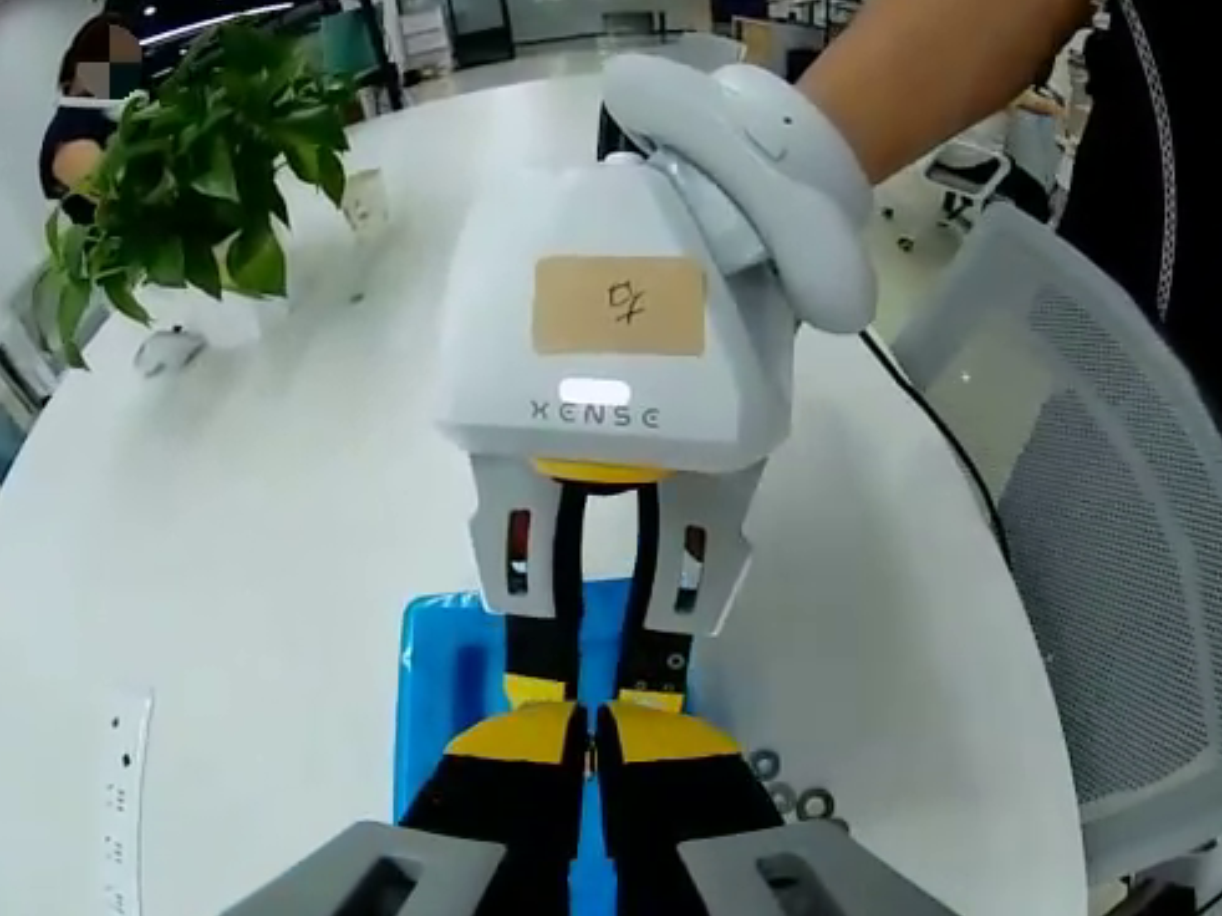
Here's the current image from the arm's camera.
Prompt: Compare the depth of the blue container at 454,638 and the tan label at 596,302; which is closer to the camera? Answer in a sentence.
Response: The tan label sits closer.

Prompt: Longest visible extent of the tan label at 596,302? Tell me briefly.
Response: Around 1.0 inches long.

Prompt: Please compute the straight-line distance between the blue container at 454,638 and the tan label at 596,302. Tell me briefly.
Response: Best guess: 8.4 inches.

